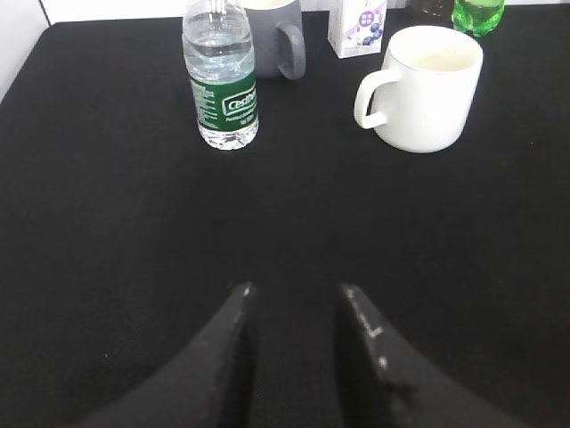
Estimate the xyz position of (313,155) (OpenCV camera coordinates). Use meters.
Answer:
(0.026, -0.041, 0.411)

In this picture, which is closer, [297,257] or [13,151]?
[297,257]

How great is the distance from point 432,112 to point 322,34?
24.4cm

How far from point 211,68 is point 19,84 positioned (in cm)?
26.8

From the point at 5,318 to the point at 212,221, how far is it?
0.155m

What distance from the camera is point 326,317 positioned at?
300mm

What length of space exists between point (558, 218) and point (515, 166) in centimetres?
6.3

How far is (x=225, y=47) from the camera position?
1.133 ft

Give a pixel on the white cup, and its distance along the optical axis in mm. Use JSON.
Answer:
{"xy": [427, 85], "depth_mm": 369}

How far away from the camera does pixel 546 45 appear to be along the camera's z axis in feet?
1.805

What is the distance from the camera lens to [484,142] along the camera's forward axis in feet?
1.393

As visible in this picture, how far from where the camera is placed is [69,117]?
44.7 centimetres

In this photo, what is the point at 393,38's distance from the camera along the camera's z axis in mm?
408

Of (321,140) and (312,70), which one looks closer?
(321,140)

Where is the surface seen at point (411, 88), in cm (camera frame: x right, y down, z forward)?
(10.8, -9.4, 37.6)

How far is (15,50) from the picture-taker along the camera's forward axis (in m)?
0.541

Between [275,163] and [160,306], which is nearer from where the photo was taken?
[160,306]

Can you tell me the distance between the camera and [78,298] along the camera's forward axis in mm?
310
